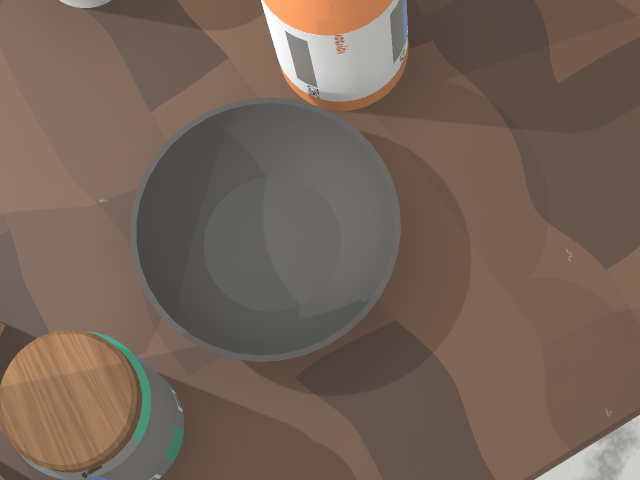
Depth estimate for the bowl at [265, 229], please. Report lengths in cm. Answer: 74.5
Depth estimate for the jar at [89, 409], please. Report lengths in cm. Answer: 61.9
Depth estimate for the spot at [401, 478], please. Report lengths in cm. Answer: 71.5
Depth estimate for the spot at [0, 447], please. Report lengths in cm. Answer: 73.3
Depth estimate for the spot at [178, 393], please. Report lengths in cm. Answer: 73.3
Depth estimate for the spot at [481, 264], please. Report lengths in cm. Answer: 73.7
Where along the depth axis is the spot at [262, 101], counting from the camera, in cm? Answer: 72.4
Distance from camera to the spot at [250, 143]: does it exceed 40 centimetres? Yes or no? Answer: yes
